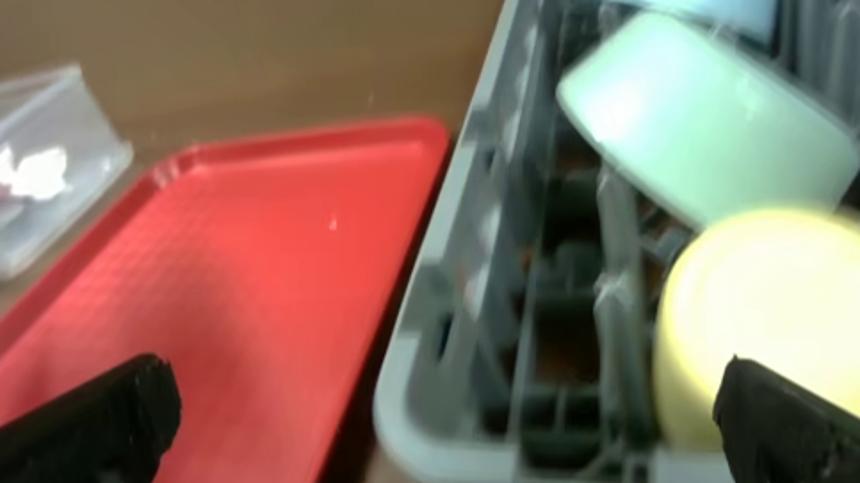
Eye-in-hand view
- is the yellow cup left of the jaws
Options: No | Yes
- No
- how far left or right do the fingers have to go to be in line with the dishwasher rack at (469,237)
- right 0.8cm
- What's the camera depth reading for the dishwasher rack?
Options: 10.8cm | 21.3cm
- 21.3cm
- What depth would a depth sensor at the camera report for the yellow cup?
Options: 22.4cm | 13.0cm
- 13.0cm
